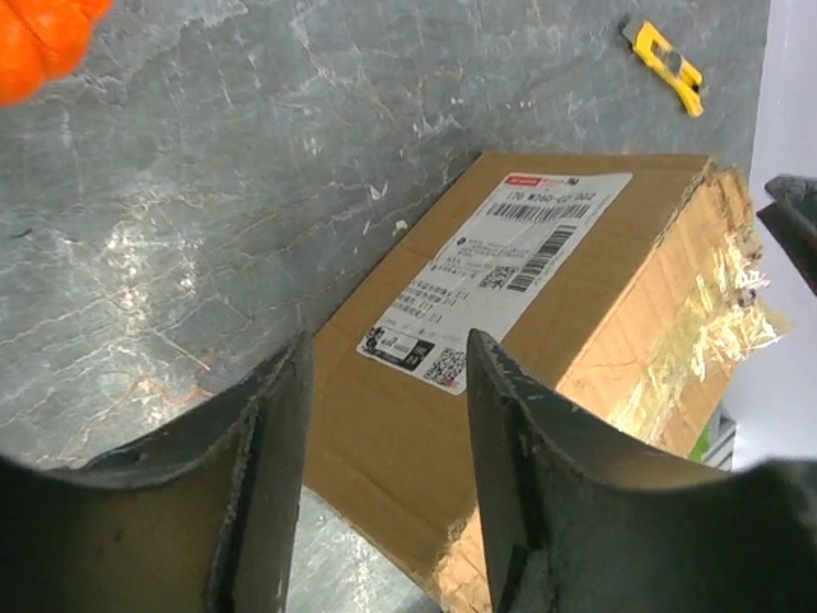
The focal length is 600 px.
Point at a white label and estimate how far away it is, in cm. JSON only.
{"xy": [480, 283], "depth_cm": 25.6}
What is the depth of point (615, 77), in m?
0.426
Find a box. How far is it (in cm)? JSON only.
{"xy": [607, 267], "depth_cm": 22.5}
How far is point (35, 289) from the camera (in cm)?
20.9
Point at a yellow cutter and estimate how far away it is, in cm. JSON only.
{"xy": [651, 44], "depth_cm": 43.4}
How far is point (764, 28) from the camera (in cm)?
58.5
